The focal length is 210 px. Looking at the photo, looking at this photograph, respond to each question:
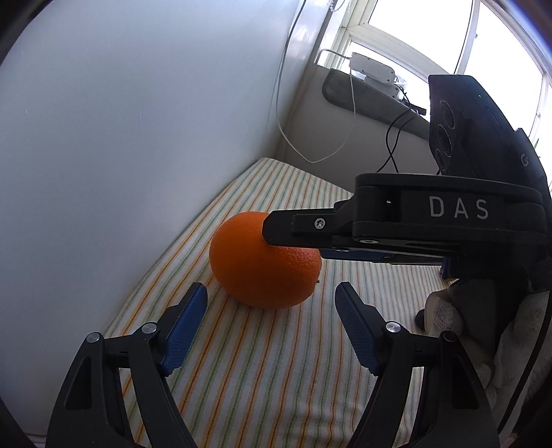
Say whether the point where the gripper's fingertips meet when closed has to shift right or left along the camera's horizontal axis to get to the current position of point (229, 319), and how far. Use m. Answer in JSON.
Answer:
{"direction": "left", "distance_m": 0.029}

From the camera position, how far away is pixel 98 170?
6.4 cm

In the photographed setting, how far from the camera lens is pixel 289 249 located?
12.4cm

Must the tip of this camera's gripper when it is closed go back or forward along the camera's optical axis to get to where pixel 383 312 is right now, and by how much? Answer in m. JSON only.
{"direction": "forward", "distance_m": 0.040}

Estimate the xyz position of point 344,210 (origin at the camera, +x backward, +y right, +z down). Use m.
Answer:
(-0.080, 0.028, -0.007)

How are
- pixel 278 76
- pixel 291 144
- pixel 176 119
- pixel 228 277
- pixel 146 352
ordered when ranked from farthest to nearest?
1. pixel 291 144
2. pixel 278 76
3. pixel 228 277
4. pixel 176 119
5. pixel 146 352

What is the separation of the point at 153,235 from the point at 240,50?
15.5cm

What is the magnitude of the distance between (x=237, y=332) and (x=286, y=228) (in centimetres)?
7.8

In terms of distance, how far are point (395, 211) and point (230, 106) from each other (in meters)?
0.160

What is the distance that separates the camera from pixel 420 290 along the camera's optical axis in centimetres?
20.9

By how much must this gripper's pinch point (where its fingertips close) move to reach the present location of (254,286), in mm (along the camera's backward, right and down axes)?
(6, -10, 0)

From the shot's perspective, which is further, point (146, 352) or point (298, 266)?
point (298, 266)

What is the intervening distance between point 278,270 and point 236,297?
0.124ft

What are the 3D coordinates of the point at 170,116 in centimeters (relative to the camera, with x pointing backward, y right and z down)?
(-9.6, -5.6, -6.3)

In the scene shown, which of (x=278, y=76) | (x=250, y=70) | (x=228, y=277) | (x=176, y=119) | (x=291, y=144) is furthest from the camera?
(x=291, y=144)

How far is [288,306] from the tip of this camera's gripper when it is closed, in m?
0.021

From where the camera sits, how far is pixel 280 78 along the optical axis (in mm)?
243

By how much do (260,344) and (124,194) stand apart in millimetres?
122

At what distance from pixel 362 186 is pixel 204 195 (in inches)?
6.36

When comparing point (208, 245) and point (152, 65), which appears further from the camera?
point (208, 245)

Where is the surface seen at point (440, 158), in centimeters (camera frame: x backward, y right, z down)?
(-7.1, 7.8, -3.3)

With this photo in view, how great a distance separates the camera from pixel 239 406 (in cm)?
9.1

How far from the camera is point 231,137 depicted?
0.194 meters

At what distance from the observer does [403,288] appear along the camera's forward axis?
0.204 meters

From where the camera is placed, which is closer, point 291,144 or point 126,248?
point 126,248

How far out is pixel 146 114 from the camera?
77 mm

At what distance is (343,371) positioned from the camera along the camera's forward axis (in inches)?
4.80
